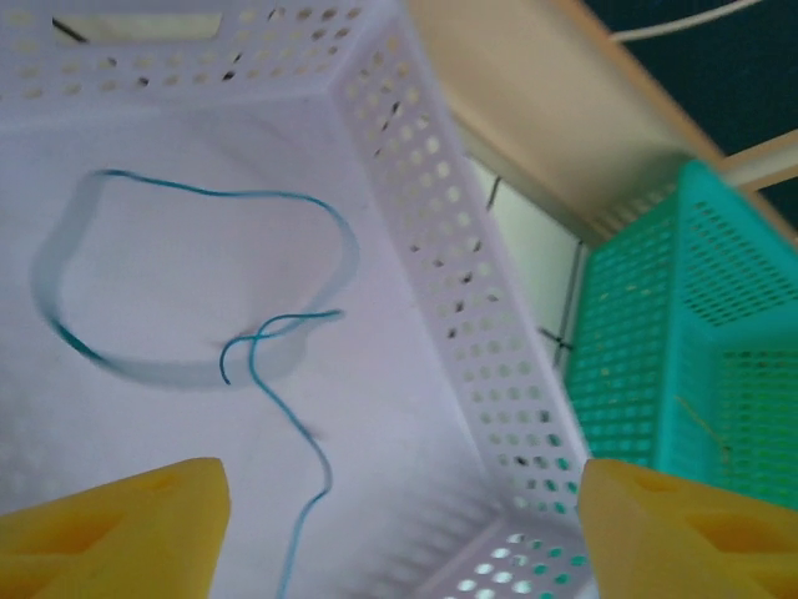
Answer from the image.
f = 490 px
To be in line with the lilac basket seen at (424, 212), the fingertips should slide 1.4cm right.
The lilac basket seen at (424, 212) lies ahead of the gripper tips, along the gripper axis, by 21.7cm.
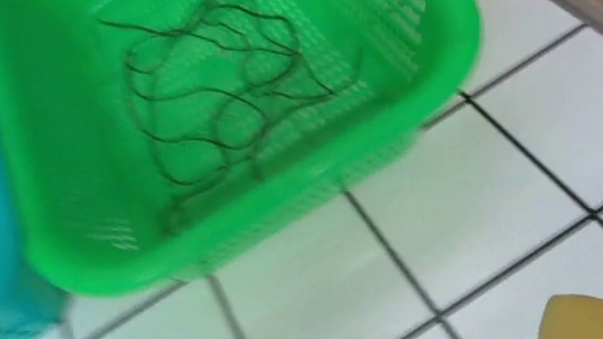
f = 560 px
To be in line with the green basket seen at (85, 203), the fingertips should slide 10.5cm left.
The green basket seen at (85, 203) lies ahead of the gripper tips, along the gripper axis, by 21.2cm.
